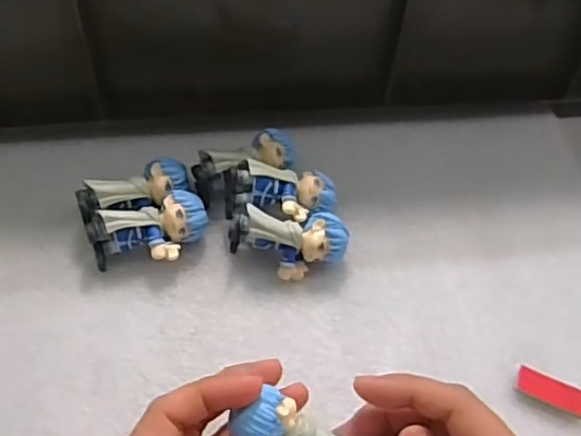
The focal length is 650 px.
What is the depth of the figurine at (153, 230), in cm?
35.1
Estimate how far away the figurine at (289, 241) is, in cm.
35.0
